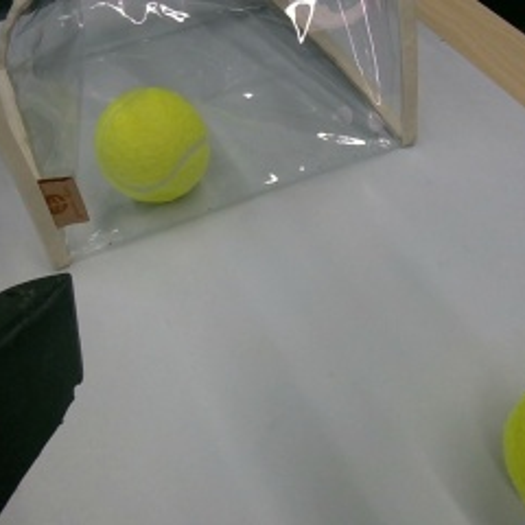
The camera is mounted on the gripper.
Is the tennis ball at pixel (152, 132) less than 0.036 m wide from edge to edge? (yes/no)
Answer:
No.
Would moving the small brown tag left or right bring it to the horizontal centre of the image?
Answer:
right
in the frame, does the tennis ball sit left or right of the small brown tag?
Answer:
right
